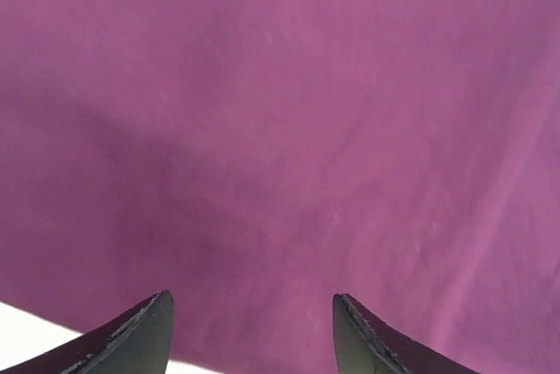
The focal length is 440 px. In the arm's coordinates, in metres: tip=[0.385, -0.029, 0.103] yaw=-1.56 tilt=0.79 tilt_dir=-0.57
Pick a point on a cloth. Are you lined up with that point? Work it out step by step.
Cloth: at (252, 149)
Going straight down, the gripper lands at: (190, 253)
Gap right in the image ≈ 0.033 m
Gap up in the image ≈ 0.049 m
Image right, in the arm's axes = (cos(yaw), sin(yaw)) = (cos(-1.56), sin(-1.56)) = (0.011, -1.000)
Image up, in the arm's axes = (-sin(yaw), cos(yaw)) = (1.000, 0.011)
Move = gap right × image right + gap up × image up = 0.033 × (0.011, -1.000) + 0.049 × (1.000, 0.011) = (0.049, -0.032) m
Target = tip + move = (0.385, -0.029) + (0.049, -0.032) = (0.434, -0.061) m
Distance to move = √(0.049² + (-0.032)²) = 0.059 m
Lined up (within 0.02 m)? 0.059 ≥ 0.02, so no
